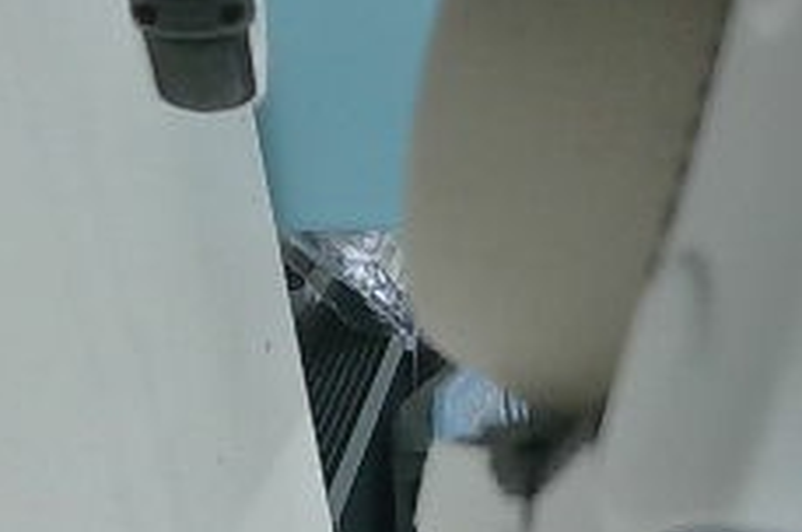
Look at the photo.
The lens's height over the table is 17 centimetres.
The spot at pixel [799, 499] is 17 centimetres above the table.
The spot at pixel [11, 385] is 0 centimetres above the table.
